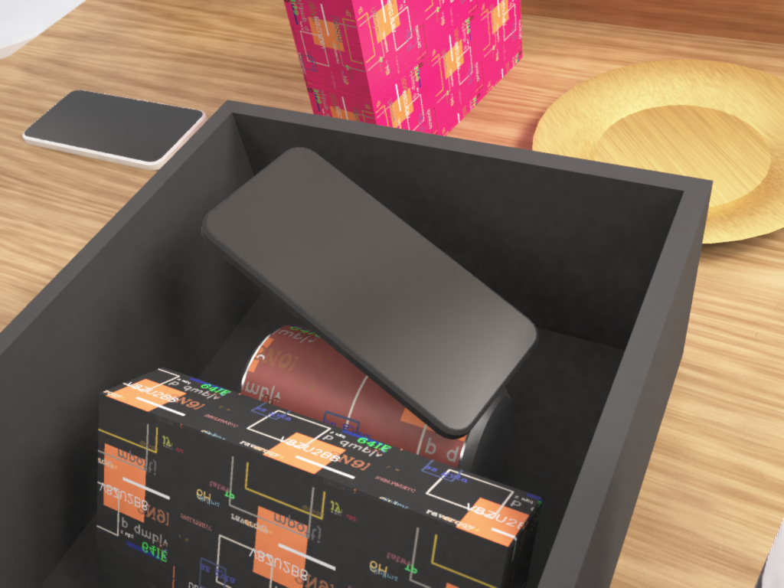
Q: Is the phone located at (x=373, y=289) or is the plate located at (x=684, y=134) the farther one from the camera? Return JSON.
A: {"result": "plate"}
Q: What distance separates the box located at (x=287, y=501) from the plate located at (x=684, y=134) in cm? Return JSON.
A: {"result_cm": 39.1}
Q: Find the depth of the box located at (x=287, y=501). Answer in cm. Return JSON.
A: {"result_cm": 30.7}
